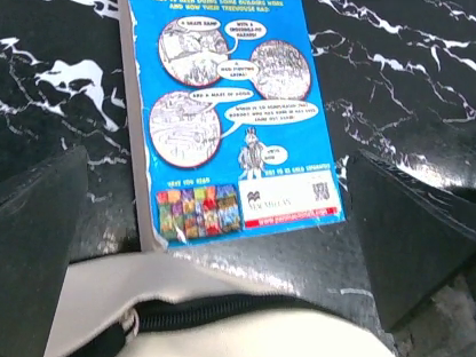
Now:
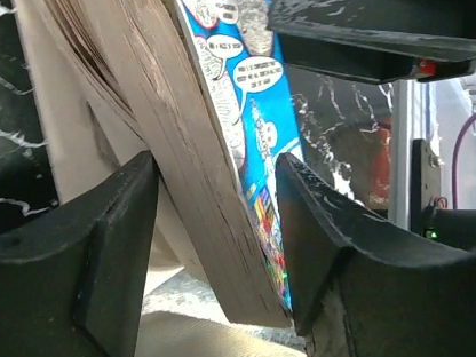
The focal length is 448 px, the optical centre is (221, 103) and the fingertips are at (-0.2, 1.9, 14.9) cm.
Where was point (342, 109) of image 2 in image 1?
[409, 104]
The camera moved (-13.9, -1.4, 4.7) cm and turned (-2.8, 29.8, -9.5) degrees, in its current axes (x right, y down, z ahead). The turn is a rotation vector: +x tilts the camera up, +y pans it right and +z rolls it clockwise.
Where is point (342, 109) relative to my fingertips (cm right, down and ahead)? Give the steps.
In image 1: (409, 104)
Lens distortion: small
Corrected for the turn = (409, 104) rotated by (2.8, -29.8, 9.5) degrees = (166, 92)
Shift in x = 166 − 342 = -176 px
Pixels from centre = 166 − 221 = -55 px
Depth = (focal length × move right − pixels from centre × move ahead) ÷ shift = (448 × (-13.9) − (-55) × 4.7) ÷ (-176) = (-6227.2 − (-258.5)) ÷ (-176) = -5968.7 ÷ (-176) = 33.9 cm
Right of the camera = (x − centre x) × depth ÷ focal length = (342 − 221) × 33.9 ÷ 448 = 9.2 cm
Down from the camera = (y − centre y) × depth ÷ focal length = (109 − 103) × 33.9 ÷ 448 = 0.5 cm
Offset = (right, down, depth) − fingertips = (9.2, 0.5, 33.9) − (-0.2, 1.9, 14.9) = (9.4, -1.4, 19.0) cm
Between the fingers? no
